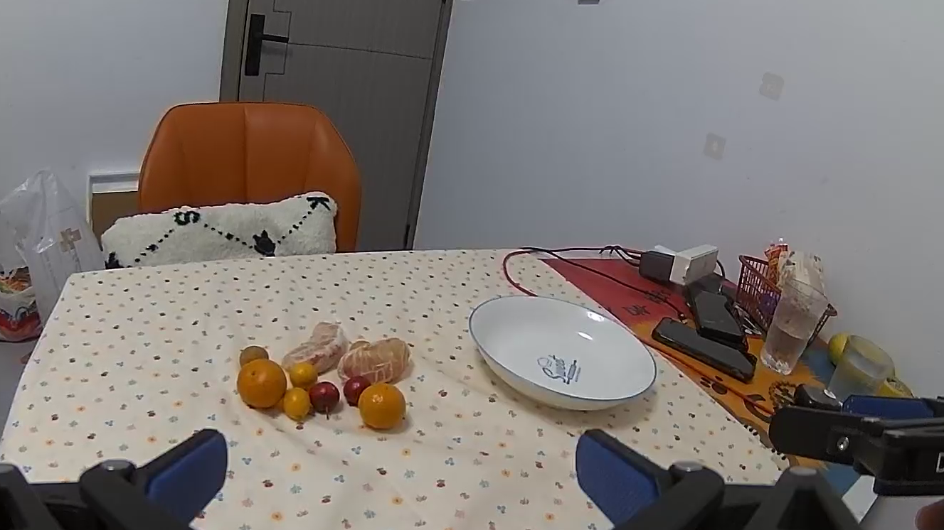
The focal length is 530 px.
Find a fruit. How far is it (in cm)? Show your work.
Location: (262, 384)
Edges: (249, 405), (273, 361)
Span in the image = sqrt((273 - 249)**2 + (405 - 361)**2) = 50 px
True span ~ 4.2 cm
Depth = focal length * true span / span in the image = 530 * 4.2 / 50 = 44.5 cm
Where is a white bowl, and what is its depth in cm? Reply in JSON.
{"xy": [562, 354], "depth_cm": 57.7}
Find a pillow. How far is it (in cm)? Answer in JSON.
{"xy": [301, 223], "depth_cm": 104.5}
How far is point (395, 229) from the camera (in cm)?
236.0
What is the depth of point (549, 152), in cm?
151.8
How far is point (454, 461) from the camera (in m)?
0.400
